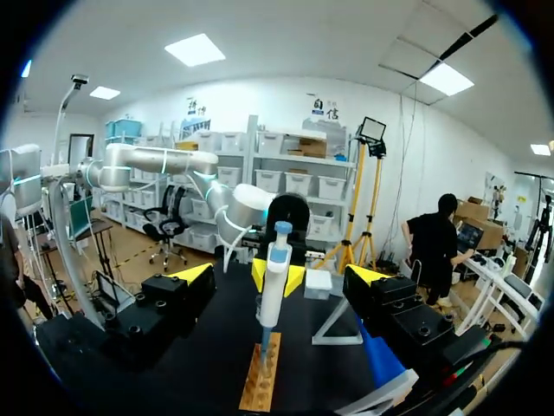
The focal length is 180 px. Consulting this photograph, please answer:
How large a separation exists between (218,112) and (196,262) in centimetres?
216.0

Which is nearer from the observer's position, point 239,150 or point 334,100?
point 239,150

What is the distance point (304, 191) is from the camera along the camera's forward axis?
1945mm

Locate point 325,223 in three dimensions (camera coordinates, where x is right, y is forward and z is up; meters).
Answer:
(0.479, 1.933, -0.224)

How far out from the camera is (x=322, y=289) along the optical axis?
0.64 meters

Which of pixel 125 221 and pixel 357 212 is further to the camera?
pixel 125 221

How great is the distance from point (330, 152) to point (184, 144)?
1.93 meters

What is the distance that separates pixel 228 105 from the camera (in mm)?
2383

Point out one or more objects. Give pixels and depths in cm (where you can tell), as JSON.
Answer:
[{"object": "pipette", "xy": [273, 277], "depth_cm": 17.7}, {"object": "rack", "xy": [262, 376]}]

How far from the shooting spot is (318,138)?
1.90 meters

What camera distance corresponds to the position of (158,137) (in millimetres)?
2026

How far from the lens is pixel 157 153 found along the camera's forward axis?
0.56 metres

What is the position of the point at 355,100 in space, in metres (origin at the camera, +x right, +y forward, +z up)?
(1.047, 2.124, 1.434)

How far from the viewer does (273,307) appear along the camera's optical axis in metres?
0.19

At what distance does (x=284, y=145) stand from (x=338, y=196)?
91.4 centimetres

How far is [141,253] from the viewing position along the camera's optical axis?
1926 millimetres

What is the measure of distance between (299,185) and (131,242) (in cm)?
270.5

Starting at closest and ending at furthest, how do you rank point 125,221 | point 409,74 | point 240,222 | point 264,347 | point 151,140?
point 264,347 < point 240,222 < point 409,74 < point 151,140 < point 125,221
